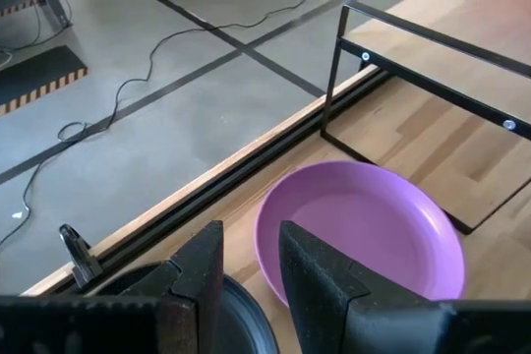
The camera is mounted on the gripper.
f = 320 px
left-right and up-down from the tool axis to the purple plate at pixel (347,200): right by 13.0 cm, then down by 9.3 cm
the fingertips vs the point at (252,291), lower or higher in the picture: higher
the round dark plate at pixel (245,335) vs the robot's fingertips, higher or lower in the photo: lower
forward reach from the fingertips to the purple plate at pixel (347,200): 24.4 cm
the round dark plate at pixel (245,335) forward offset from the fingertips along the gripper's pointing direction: 12.5 cm
